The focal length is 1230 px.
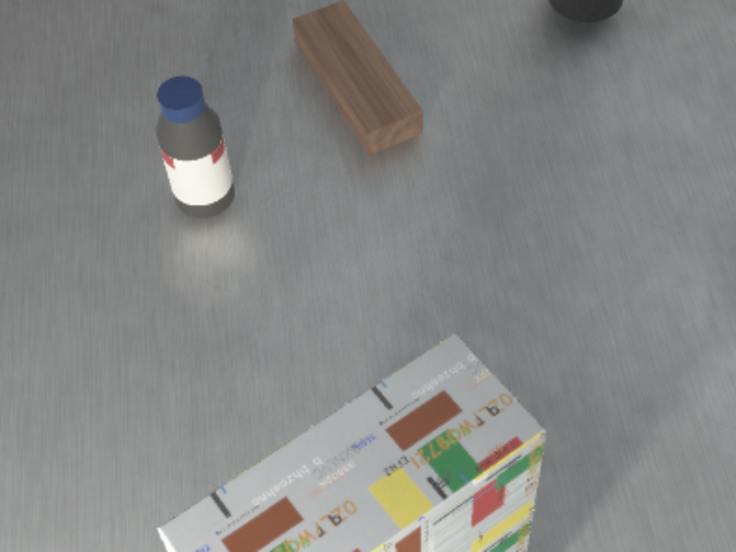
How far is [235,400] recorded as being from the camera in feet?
2.599

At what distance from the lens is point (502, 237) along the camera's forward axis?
857 mm

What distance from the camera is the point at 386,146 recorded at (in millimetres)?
906

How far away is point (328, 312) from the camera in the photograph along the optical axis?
828 millimetres

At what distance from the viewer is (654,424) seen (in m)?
0.769

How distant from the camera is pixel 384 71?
91.8 cm
